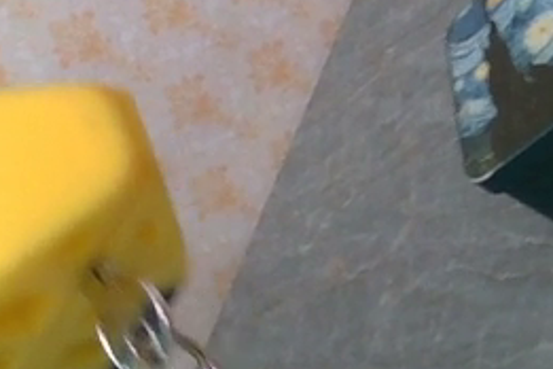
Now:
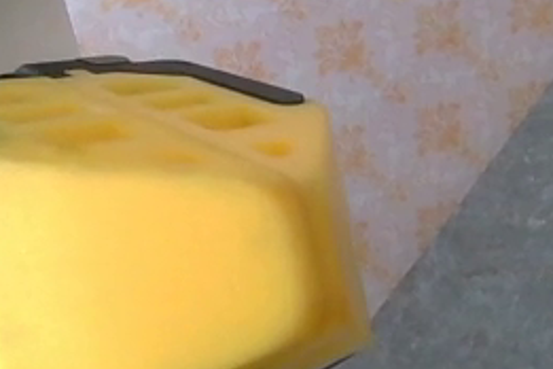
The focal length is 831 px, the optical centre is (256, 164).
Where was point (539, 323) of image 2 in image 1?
[320, 333]
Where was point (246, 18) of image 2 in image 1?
hidden
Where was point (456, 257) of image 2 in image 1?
[249, 301]
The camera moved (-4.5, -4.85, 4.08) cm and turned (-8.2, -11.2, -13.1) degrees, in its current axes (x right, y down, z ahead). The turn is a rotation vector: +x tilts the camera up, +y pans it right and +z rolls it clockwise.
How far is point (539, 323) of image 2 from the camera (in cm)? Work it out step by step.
In image 1: (320, 333)
Lens distortion: small
Without the rotation = (320, 333) rotated by (8.2, 11.2, 13.1) degrees = (456, 245)
Disparity in x = 456 - 539 = -83 px
Pixels from centre = 456 - 256 = 200 px
Depth = (focal length * move right - pixels from centre * move ahead) / disparity = (831 * (-4.5) - 200 * 4.08) / (-83) = (-3739.5 - 816) / (-83) = -4555.5 / (-83) = 54.9 cm
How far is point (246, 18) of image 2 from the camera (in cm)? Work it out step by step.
In image 1: hidden, so can't triangulate
Estimated depth ~ 72.5 cm
